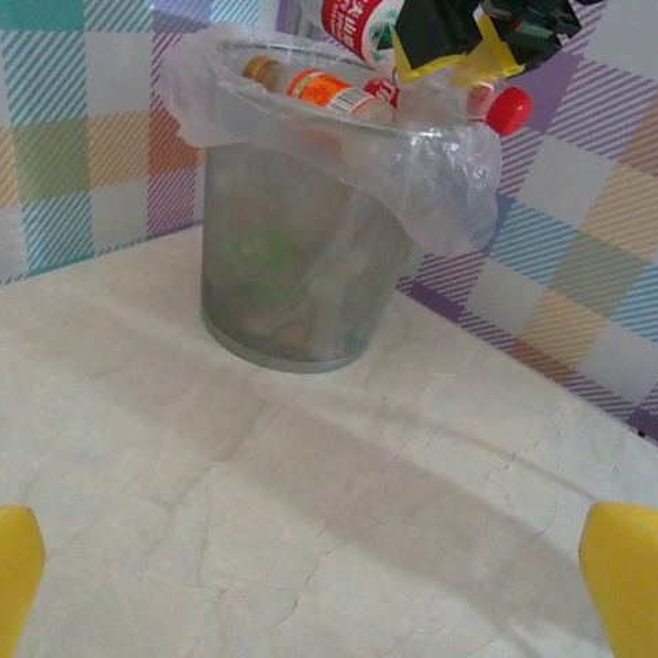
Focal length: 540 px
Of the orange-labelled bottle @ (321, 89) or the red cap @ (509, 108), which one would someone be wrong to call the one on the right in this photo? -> The orange-labelled bottle
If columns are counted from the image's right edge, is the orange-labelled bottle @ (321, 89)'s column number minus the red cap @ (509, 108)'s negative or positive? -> Positive
